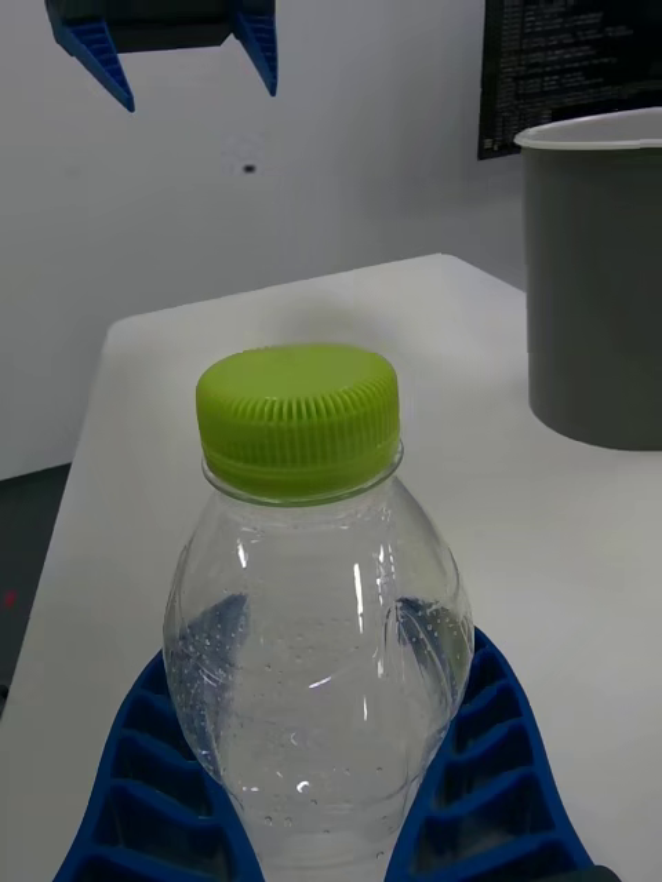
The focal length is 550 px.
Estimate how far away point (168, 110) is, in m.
1.459
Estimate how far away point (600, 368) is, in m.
0.409
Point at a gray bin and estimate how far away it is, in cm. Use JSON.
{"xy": [593, 207], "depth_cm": 34.8}
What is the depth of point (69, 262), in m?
1.567
